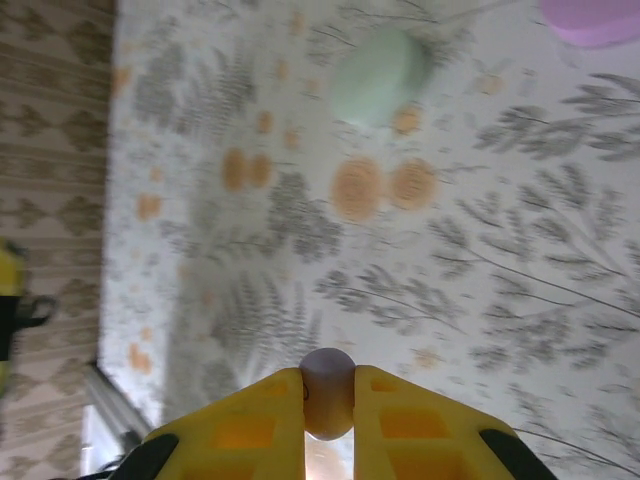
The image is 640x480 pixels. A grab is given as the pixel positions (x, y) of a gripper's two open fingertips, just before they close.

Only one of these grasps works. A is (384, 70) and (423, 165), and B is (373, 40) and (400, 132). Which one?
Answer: B

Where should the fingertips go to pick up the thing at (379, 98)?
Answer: [[339, 123], [441, 32]]

